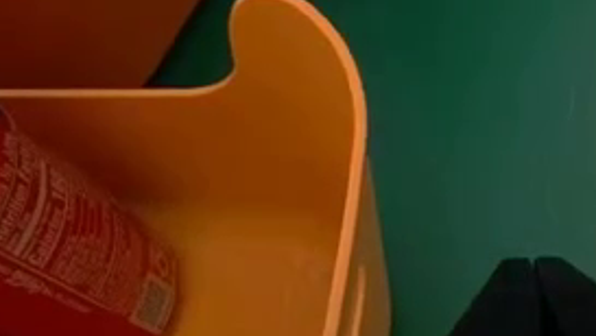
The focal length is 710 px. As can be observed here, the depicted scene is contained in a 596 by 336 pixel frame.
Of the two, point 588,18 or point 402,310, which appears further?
point 588,18

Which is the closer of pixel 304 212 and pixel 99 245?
pixel 99 245

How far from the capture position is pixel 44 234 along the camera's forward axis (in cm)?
21.1

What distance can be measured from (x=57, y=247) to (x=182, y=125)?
50 mm

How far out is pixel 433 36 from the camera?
30.3cm

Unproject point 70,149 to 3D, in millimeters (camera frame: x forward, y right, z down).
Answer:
(257, -73, -6)

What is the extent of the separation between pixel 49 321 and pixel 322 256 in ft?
0.294

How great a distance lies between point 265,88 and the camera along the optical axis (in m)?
0.208

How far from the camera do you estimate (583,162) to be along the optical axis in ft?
0.836

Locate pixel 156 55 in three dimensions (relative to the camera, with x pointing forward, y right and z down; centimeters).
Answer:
(32.6, -5.9, -4.9)

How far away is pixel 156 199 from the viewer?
280mm

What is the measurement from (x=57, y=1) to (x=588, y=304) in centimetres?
23.3

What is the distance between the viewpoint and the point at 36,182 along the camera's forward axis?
0.207 m

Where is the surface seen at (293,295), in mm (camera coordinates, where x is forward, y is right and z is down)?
(262, 0, 46)

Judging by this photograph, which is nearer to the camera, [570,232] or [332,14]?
[570,232]

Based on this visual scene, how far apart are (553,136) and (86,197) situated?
0.542ft

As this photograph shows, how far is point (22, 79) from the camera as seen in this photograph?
27.8cm

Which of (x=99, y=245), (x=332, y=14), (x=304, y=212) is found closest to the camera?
(x=99, y=245)

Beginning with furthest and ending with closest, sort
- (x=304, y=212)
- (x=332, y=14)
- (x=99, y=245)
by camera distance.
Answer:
(x=332, y=14), (x=304, y=212), (x=99, y=245)

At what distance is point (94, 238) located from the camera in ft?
0.751

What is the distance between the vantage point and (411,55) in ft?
0.989

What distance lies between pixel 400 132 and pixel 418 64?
1.33 inches

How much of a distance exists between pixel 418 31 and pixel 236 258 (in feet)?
0.404
